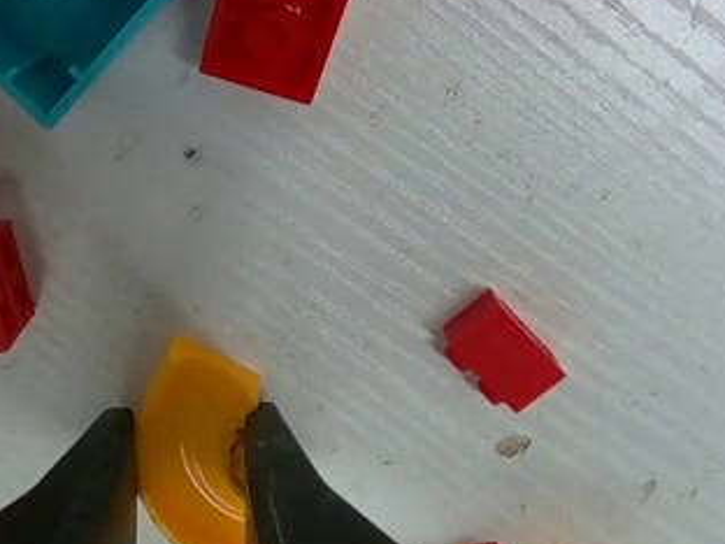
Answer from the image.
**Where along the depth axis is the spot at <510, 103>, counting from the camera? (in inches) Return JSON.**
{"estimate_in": 5.3}

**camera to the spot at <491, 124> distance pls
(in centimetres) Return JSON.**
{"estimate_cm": 13.6}

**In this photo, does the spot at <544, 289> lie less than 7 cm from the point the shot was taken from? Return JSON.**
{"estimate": false}

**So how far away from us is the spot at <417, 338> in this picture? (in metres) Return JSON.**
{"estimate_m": 0.146}

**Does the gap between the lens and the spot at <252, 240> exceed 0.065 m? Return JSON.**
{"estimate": true}

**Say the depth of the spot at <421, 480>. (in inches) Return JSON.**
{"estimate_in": 6.1}

